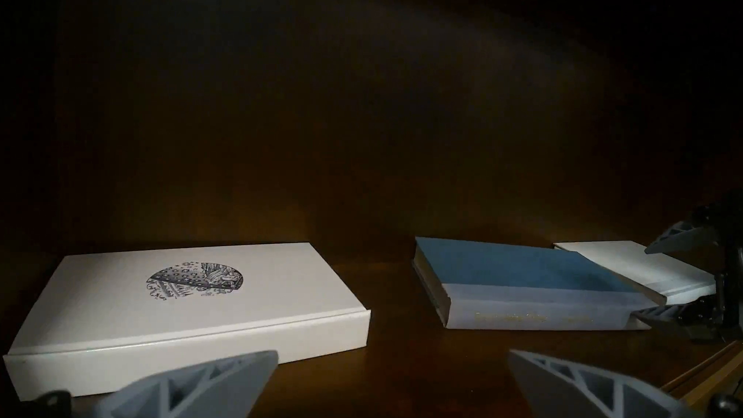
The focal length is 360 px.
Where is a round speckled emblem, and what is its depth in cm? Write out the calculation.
Pixel: (204, 279)
Opposite edges: (146, 283), (241, 274)
Span in pixels = sqrt((241 - 146)**2 + (283 - 274)**2) = 95 px
Physical span ~ 7.4 cm
Depth = focal length * physical span / span in pixels = 360 * 7.4 / 95 = 28.0 cm
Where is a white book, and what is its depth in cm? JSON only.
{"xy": [113, 319], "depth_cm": 21.1}
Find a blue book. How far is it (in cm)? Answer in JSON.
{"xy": [478, 284], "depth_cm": 34.3}
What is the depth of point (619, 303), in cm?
34.8
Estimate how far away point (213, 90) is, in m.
0.300
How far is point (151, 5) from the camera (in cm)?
24.9
